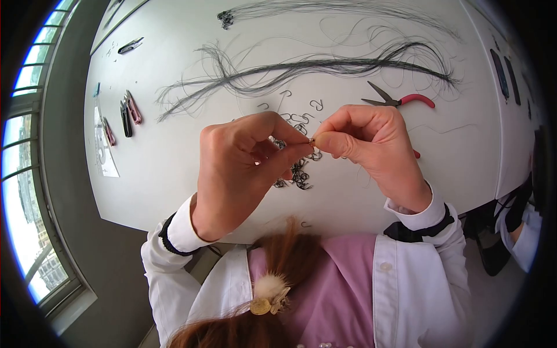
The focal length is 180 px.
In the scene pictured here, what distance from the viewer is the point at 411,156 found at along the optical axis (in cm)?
11.7

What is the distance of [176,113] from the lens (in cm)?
24.5

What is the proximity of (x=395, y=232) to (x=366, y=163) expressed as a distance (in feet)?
0.498

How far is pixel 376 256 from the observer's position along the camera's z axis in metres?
0.162

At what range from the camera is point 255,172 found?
12.9 centimetres

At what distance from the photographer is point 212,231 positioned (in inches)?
5.15

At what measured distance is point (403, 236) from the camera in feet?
0.622

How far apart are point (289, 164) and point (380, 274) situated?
0.485 ft

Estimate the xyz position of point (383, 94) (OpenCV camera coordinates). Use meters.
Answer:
(0.147, -0.104, 0.194)

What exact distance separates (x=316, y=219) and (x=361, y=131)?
14.2 centimetres

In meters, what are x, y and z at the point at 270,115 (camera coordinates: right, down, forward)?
(-0.003, -0.039, 0.122)

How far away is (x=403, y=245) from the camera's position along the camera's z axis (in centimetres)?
15.6

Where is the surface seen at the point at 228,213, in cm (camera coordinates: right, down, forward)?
(-3.4, 3.1, 12.5)

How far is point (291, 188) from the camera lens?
244 millimetres

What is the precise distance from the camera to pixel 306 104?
0.218 metres
